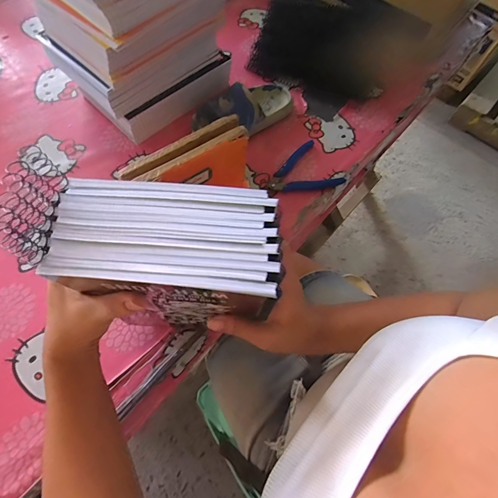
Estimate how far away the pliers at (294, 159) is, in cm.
50.6
